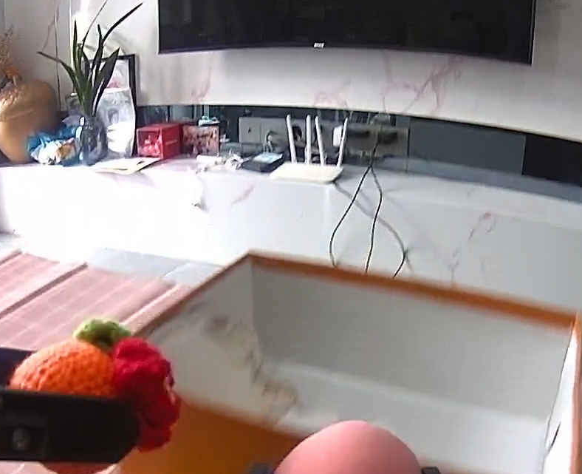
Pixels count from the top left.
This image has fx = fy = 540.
The surface at (4, 170) vs the crocheted fruit at (75, 376): is the first one nearer the camera? Answer yes or no. -> no
The surface at (265, 392) vs the surface at (336, 168): is the first one nearer the camera? Answer yes or no. -> yes
The surface at (357, 153) vs the surface at (419, 47): is the first one nearer the camera? Answer yes or no. -> no
